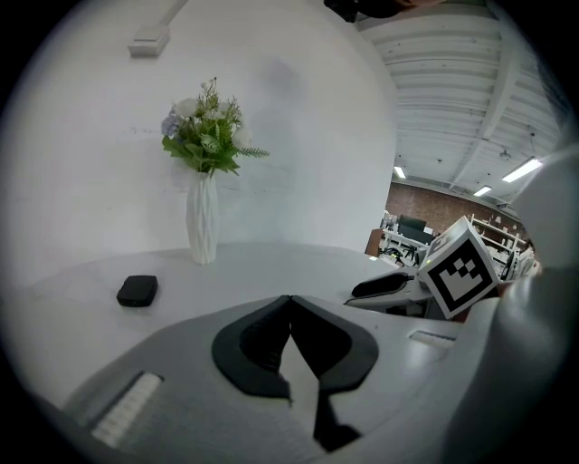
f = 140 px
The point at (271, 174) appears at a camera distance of 17.4 in.
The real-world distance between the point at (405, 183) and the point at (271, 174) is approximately 217.2 in.
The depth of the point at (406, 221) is 102.8 in.
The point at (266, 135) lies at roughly 15.0 in from the camera.
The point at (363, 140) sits 27.6 in from the camera.
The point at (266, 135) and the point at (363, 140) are 26.9 in apart.
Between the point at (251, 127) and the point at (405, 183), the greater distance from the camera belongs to the point at (405, 183).
